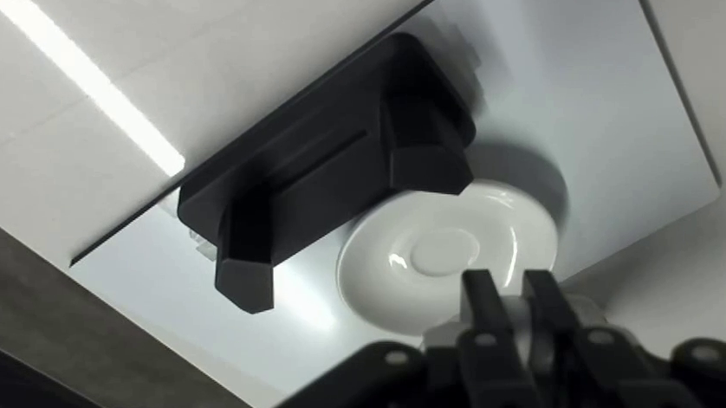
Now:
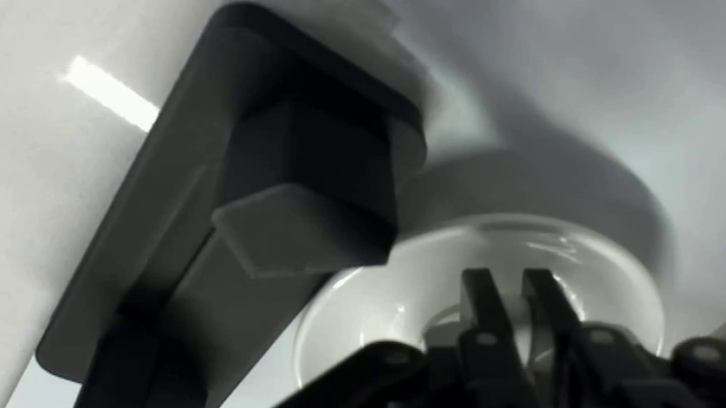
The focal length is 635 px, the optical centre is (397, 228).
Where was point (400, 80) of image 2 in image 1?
[467, 95]
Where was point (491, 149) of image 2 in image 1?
[497, 143]
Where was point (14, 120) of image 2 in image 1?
[231, 56]
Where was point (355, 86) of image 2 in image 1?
[453, 95]
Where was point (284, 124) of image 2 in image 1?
[423, 108]
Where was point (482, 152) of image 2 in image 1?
[492, 143]
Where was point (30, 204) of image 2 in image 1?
[208, 107]
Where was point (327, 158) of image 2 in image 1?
[445, 132]
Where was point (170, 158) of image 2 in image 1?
[338, 107]
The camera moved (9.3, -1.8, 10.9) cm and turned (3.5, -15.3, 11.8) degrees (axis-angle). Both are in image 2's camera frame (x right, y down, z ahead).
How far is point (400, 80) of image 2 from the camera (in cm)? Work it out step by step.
Same point in image 1: (467, 95)
Lens distortion: small
Corrected for the turn = (467, 95) rotated by (-3.5, 15.3, -11.8) degrees = (618, 98)
Parallax in x = 618 - 400 = 218 px
Pixels from centre = 618 - 397 = 221 px
Depth = (focal length * move right - pixels from centre * move ahead) / parallax = (635 * 9.3 - 221 * 10.9) / 218 = (5905.5 - 2408.9) / 218 = 3496.6 / 218 = 16.0 cm
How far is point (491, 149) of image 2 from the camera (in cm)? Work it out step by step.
Same point in image 1: (497, 143)
Lens distortion: small
Corrected for the turn = (497, 143) rotated by (-3.5, 15.3, -11.8) degrees = (663, 139)
Parallax in x = 663 - 491 = 172 px
Pixels from centre = 663 - 397 = 266 px
Depth = (focal length * move right - pixels from centre * move ahead) / parallax = (635 * 9.3 - 266 * 10.9) / 172 = (5905.5 - 2899.4) / 172 = 3006.1 / 172 = 17.5 cm
